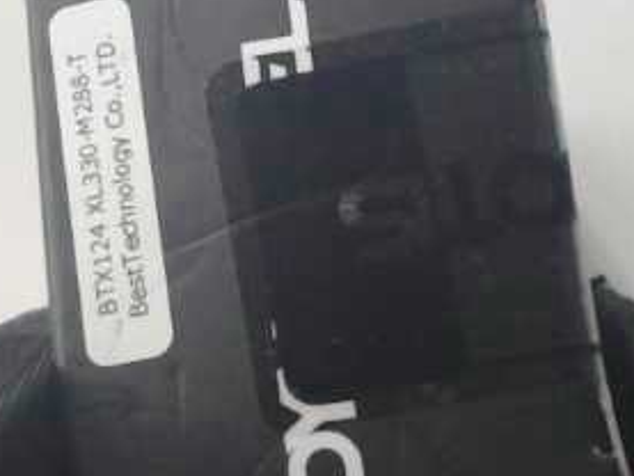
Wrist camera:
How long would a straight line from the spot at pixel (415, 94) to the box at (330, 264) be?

The real-world distance between the spot at pixel (415, 94) and the box at (330, 264) is approximately 17 millimeters.

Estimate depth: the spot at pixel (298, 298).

The range from the camera to the spot at pixel (298, 298) is 127 millimeters.

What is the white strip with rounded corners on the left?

It's a printed label reading BTX124 XL330-M288-T and BestTechnology Co.,LTD.

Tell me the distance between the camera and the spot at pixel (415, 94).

The range from the camera to the spot at pixel (415, 94) is 131 millimeters.

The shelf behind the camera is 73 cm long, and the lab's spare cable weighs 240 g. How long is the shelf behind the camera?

The shelf behind the camera is 73 cm long.

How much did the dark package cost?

Can't tell from the photo

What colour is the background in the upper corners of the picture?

White or pale grey

